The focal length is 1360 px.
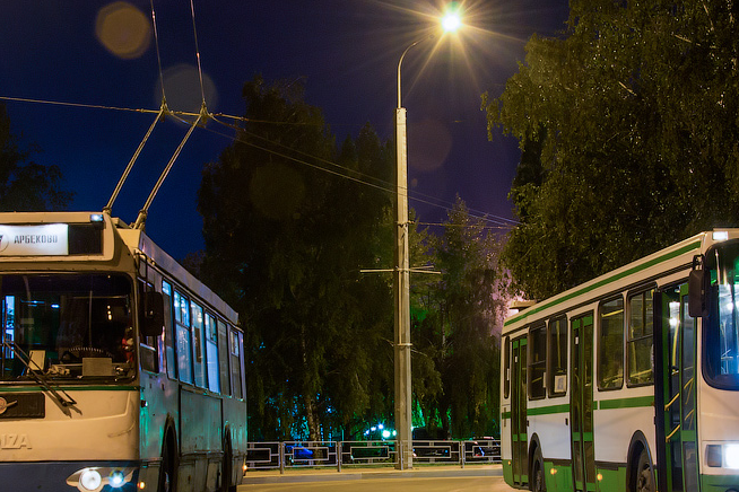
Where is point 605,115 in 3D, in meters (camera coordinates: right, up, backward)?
(4.63, 2.56, -26.74)

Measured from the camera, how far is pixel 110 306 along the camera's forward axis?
13548 mm

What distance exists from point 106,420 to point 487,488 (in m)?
17.3

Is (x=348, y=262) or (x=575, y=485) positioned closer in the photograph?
(x=575, y=485)

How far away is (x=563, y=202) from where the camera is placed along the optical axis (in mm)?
27394

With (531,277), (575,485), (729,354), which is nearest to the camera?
(729,354)

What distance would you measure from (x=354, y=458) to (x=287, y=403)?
4.94 metres

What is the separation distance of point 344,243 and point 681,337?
35.2 metres

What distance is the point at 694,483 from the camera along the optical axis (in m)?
13.2

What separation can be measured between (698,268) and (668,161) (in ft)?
43.2

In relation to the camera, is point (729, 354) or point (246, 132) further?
point (246, 132)

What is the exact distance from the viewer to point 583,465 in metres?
17.3

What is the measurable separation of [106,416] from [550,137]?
57.7 ft

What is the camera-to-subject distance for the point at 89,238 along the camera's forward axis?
44.8 ft

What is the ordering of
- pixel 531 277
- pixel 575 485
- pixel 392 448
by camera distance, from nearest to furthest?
pixel 575 485 < pixel 531 277 < pixel 392 448

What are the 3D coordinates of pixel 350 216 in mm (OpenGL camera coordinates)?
(-670, 1075, -49213)

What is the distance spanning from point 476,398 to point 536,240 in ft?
91.8

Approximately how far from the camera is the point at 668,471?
46.3ft

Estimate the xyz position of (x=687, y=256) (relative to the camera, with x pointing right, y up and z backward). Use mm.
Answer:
(3183, -108, -13563)

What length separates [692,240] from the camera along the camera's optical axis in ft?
44.3

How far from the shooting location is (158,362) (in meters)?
14.5

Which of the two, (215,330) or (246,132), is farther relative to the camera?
(246,132)

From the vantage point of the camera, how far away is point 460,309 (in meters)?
58.5
